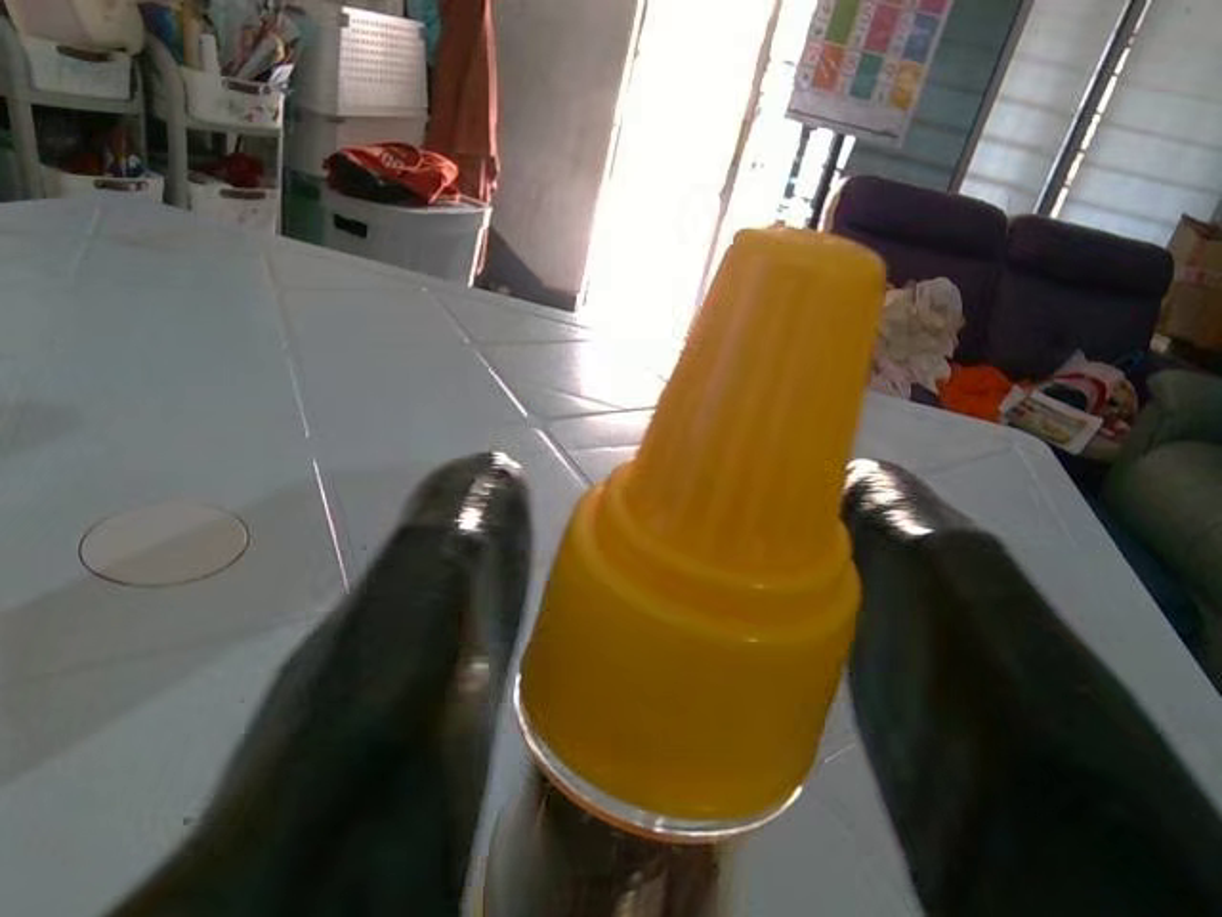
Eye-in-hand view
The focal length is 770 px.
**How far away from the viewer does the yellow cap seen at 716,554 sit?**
Roughly 6.5 centimetres

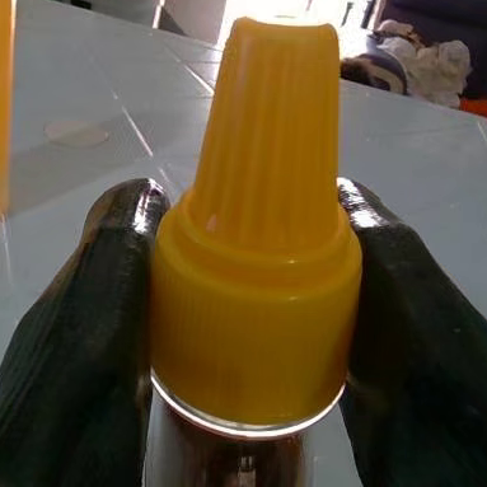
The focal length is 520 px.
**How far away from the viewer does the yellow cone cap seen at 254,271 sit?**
Roughly 6.2 centimetres

